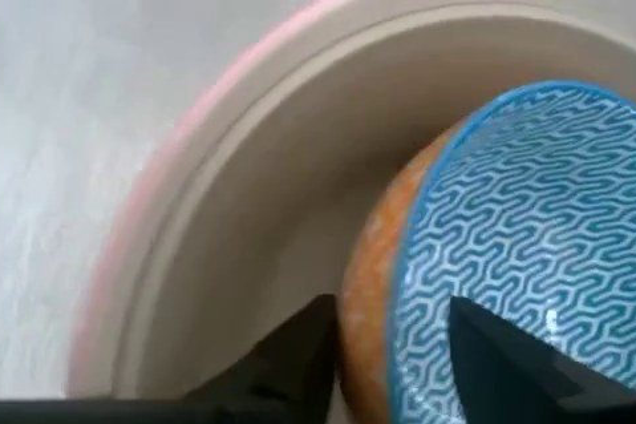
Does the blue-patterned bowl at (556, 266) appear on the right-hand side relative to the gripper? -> yes
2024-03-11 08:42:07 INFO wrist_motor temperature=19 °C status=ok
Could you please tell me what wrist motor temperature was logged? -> The logged wrist motor temperature was 19 °C.
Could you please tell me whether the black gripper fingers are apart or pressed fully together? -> The gripper fingers are apart.
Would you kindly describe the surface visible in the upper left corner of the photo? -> It is a plain, light grey surface.
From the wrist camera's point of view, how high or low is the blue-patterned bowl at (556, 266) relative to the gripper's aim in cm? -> 0.4 centimetres up
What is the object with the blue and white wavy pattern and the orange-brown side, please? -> It looks like a bowl with a patterned interior.
